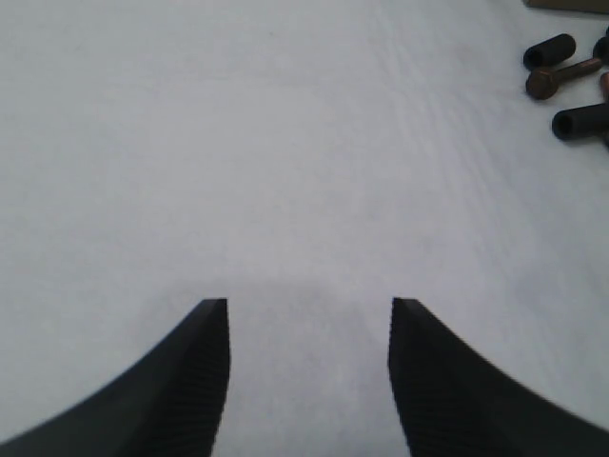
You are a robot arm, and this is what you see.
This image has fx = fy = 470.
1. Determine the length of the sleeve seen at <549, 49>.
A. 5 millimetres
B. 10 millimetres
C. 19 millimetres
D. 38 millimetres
D
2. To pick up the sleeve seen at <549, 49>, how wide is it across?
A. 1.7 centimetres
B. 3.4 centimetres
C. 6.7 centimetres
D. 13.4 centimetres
A
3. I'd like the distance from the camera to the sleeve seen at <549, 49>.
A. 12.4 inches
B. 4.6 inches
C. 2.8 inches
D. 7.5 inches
A
